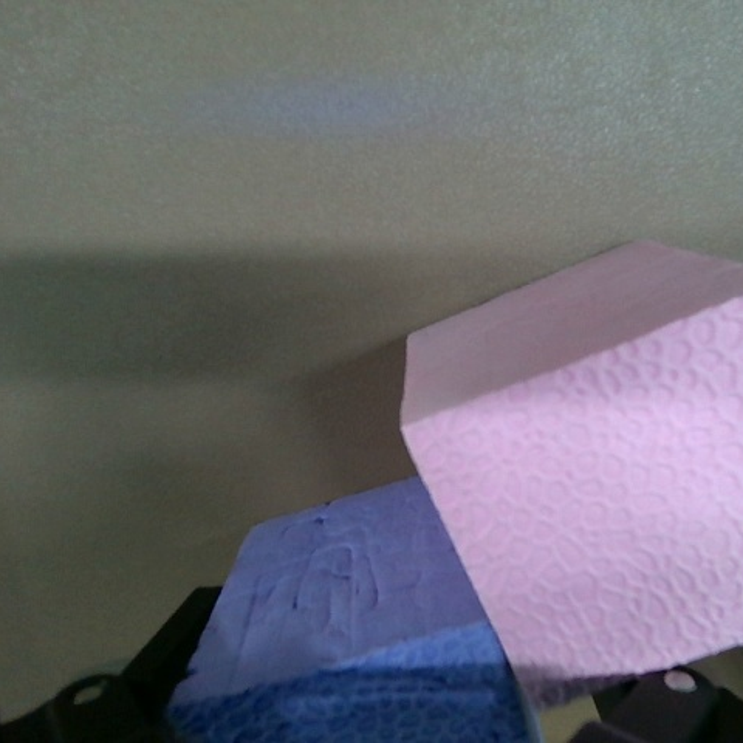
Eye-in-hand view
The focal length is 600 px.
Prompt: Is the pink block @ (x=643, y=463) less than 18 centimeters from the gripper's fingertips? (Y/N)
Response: Y.

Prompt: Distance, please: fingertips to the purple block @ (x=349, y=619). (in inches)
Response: 2.2 inches.

